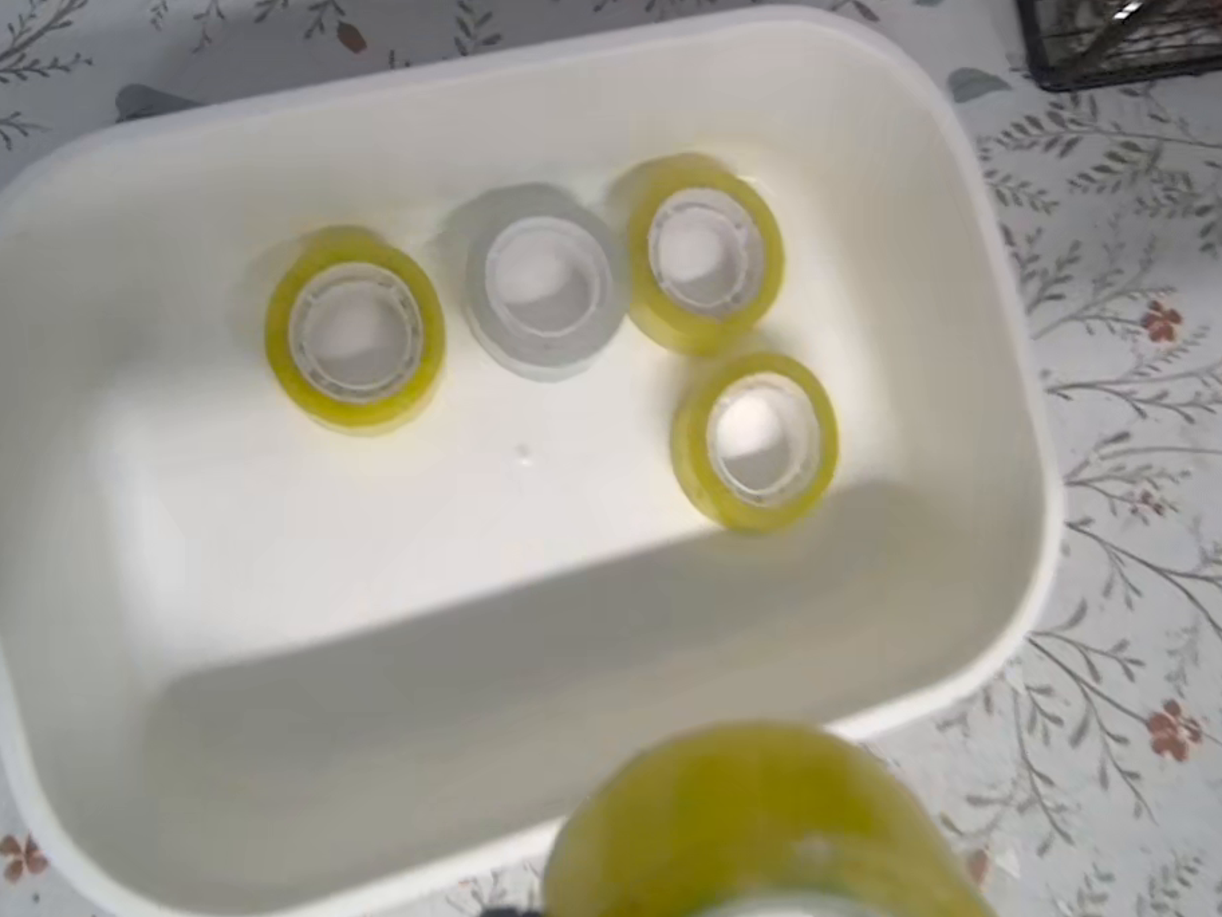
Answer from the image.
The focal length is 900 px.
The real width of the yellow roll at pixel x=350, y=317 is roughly 48 millimetres.
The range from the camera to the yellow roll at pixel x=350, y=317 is 251 millimetres.
